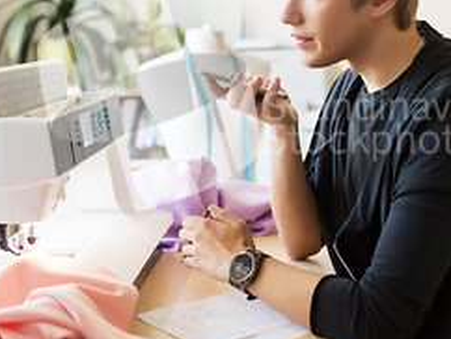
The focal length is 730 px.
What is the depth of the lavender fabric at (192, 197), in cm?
149.0
